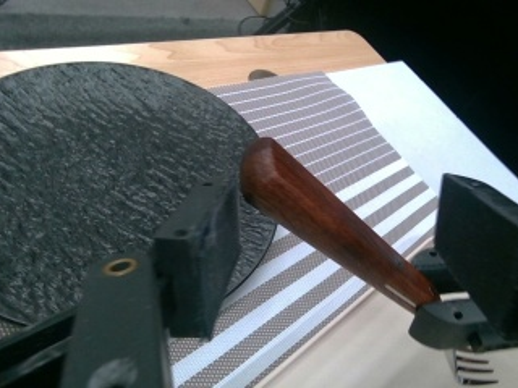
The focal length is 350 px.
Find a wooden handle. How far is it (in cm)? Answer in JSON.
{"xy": [282, 189], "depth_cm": 7.9}
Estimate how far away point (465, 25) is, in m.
1.046
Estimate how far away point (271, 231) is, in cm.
24.5
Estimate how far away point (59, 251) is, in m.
0.195
